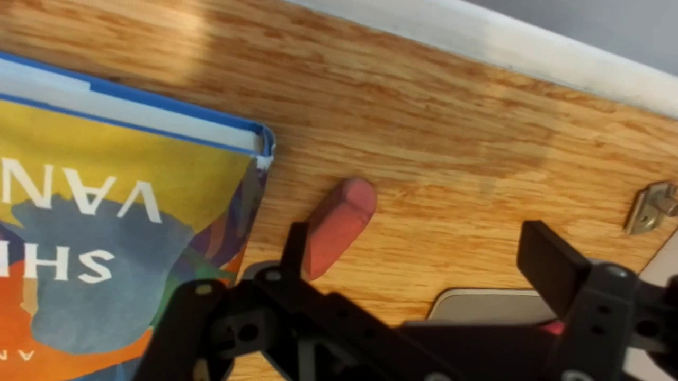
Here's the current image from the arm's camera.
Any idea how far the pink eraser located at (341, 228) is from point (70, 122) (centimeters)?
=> 10.4
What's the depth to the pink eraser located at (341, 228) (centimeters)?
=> 17.1
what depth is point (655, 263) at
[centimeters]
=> 25.8
